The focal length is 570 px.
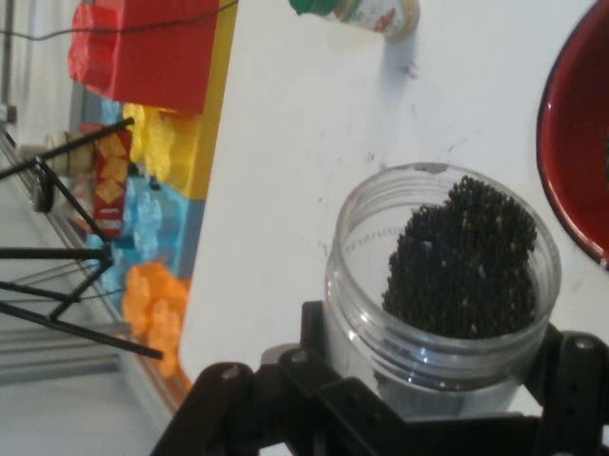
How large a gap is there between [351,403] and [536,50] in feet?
1.078

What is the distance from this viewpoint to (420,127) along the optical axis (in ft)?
1.466

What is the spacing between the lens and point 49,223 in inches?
67.93

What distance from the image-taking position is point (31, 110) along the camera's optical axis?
69.64 inches

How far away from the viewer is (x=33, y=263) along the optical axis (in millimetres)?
1462

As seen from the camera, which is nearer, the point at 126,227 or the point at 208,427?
the point at 208,427

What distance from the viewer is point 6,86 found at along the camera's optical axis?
210.2 centimetres

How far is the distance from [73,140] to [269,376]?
1.083 m

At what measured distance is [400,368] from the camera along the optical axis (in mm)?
140

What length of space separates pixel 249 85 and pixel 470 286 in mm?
542

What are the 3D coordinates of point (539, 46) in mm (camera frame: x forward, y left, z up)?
(368, -146, 115)

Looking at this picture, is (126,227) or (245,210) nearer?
(245,210)

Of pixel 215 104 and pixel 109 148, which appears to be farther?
pixel 109 148

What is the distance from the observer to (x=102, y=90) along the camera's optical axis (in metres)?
0.914

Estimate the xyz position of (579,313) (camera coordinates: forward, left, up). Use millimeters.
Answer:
(341, -159, -51)

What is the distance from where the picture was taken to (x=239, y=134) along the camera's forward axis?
67.3 centimetres

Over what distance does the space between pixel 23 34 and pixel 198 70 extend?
1.300 meters

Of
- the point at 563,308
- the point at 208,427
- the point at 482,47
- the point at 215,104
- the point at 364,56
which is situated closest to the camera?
the point at 208,427

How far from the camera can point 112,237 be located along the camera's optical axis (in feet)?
3.811

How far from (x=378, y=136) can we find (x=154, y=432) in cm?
69.8

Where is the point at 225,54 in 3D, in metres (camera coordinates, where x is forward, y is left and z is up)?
(0.944, 0.133, 0.282)

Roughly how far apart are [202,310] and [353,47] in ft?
1.272

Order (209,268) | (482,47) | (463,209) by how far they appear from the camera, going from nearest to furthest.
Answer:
(463,209) < (482,47) < (209,268)
